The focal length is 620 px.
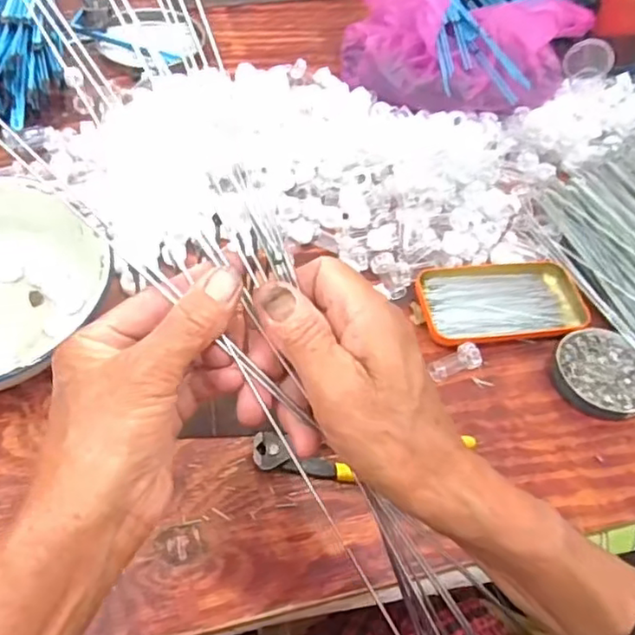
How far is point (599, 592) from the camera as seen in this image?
0.867ft

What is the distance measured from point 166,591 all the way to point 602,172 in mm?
574

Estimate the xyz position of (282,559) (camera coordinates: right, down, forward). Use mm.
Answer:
(-24, 165, 421)

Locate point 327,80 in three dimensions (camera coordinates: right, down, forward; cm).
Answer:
(1.1, -28.4, 75.9)

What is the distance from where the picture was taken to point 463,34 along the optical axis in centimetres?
76.2

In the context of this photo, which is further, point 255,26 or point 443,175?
point 255,26

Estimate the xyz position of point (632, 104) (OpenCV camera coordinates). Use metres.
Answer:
(0.359, -0.243, 0.746)

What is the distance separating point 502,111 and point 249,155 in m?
0.29

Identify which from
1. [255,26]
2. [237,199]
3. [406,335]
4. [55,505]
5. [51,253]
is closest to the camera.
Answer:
[55,505]

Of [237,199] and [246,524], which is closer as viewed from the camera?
[246,524]

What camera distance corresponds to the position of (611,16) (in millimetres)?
904

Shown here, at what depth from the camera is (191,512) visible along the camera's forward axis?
1.413 ft

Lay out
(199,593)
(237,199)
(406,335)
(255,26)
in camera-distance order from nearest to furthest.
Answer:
1. (406,335)
2. (199,593)
3. (237,199)
4. (255,26)

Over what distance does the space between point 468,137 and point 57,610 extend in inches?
23.18

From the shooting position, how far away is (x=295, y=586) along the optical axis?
1.350ft

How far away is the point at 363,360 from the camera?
27.0 cm

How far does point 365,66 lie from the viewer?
712 mm

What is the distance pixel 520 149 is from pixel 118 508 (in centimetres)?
59.7

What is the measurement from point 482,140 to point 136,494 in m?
0.55

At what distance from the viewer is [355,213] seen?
620mm

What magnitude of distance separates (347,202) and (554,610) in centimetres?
42.7

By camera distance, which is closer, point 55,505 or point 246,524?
point 55,505

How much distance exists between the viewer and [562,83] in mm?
757
